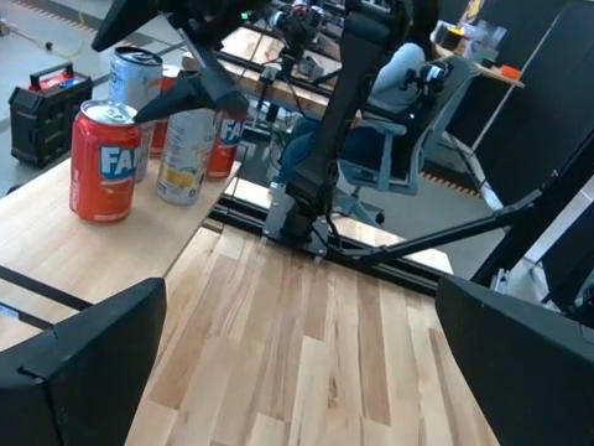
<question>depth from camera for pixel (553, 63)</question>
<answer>In camera coordinates, pixel (553, 63) has a depth of 158.4 inches.</answer>
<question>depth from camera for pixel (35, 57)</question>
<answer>In camera coordinates, pixel (35, 57) has a depth of 123.6 inches.</answer>
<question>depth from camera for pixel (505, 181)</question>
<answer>In camera coordinates, pixel (505, 181) has a depth of 154.3 inches.</answer>
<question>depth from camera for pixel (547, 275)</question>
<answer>In camera coordinates, pixel (547, 275) has a depth of 114.2 inches.</answer>
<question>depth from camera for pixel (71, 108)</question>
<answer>In camera coordinates, pixel (71, 108) has a depth of 81.1 inches.</answer>
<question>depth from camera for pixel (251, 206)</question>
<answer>In camera coordinates, pixel (251, 206) has a depth of 31.9 inches.</answer>
